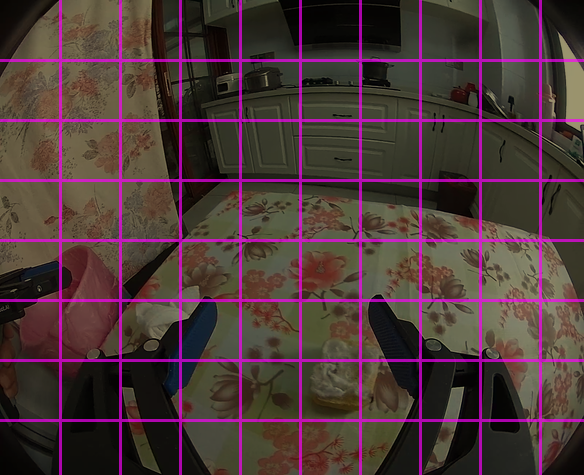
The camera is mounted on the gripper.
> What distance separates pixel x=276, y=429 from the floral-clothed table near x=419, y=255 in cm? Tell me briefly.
Straight line: 29.0 cm.
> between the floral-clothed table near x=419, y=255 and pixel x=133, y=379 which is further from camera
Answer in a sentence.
The floral-clothed table near x=419, y=255 is the more distant one.
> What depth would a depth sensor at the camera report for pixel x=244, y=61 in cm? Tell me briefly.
Estimated at 167.3 cm.
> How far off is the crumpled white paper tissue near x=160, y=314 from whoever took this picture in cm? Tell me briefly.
Estimated at 21.2 cm.
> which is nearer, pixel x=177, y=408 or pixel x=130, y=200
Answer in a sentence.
Pixel x=177, y=408 is nearer the lens.
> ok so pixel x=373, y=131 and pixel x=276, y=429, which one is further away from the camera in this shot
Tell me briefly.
Probably pixel x=373, y=131.
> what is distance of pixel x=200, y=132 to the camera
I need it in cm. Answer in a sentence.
Pixel x=200, y=132 sits about 189.1 cm away.
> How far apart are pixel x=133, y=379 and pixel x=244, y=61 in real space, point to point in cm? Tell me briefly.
Around 248.5 cm.
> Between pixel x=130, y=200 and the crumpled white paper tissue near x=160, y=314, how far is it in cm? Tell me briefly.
Straight line: 47.7 cm.
